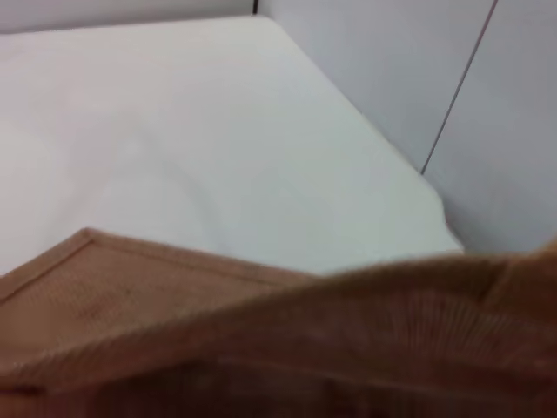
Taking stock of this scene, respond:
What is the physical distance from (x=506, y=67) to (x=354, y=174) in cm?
16.2

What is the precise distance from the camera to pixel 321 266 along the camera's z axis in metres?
0.418

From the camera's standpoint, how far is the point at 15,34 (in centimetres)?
61.7

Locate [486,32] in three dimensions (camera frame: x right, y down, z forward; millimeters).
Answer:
(159, -140, 420)

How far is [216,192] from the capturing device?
465mm

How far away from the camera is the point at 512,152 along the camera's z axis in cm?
42.2

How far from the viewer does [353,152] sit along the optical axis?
538mm

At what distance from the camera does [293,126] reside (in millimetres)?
557

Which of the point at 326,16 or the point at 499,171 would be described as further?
the point at 326,16

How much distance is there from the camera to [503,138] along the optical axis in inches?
16.78

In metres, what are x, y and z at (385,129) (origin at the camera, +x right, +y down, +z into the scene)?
(0.108, -0.086, 0.565)

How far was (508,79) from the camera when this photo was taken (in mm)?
410

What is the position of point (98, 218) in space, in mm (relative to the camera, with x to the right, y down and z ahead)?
(-148, 6, 423)

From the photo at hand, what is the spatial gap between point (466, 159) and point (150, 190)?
278 millimetres

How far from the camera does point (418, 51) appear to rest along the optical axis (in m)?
0.495

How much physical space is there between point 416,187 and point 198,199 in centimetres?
20.9

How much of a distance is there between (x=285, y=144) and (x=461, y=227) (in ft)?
0.617

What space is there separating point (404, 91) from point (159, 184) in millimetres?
255

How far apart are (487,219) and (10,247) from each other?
1.257ft

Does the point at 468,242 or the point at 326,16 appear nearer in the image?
the point at 468,242

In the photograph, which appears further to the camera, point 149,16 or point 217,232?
point 149,16

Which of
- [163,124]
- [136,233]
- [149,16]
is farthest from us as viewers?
[149,16]

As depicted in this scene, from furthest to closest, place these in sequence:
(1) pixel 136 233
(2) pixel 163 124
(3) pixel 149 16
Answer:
(3) pixel 149 16
(2) pixel 163 124
(1) pixel 136 233
